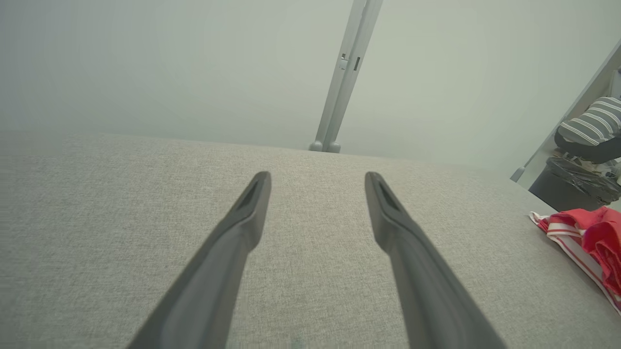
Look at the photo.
The surface at (547, 177): less than 200 cm from camera? True or false?
=> true
What distance separates the surface at (384, 195) from the surface at (559, 318)? Use a full sentence.
=> The Euclidean distance from the surface at (384, 195) to the surface at (559, 318) measures 32.1 cm.
Depth-wise, which is further back, the surface at (503, 191) or the surface at (482, 302)? Use a full sentence.
=> Of the surface at (503, 191) and the surface at (482, 302), the one farther from the camera is the surface at (503, 191).
If you measured straight from the surface at (482, 302) to the surface at (457, 55) with a ruler, what would you get? Reply in plain English.
=> Straight-line distance, the surface at (482, 302) to the surface at (457, 55): 72.2 cm.
